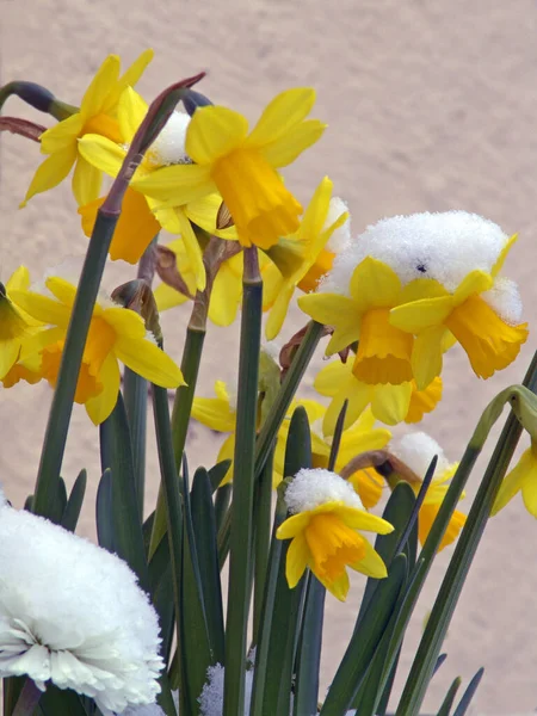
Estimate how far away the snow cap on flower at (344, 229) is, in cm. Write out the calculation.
Opposite edges: (335, 197), (337, 254)
True size ≈ 2.2 cm
Apparent size = √((337 - 335)² + (254 - 197)²) = 57 px
Focal length ≈ 3650 px
Distance from the camera = focal length · true size / apparent size = 3650 · 2.2 / 57 = 140.9 cm
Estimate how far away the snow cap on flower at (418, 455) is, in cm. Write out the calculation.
Opposite edges: (399, 435), (441, 472)
True size ≈ 2.3 cm
Apparent size = √((441 - 399)² + (472 - 435)²) = 56 px
Distance from the camera = focal length · true size / apparent size = 3650 · 2.3 / 56 = 149.9 cm
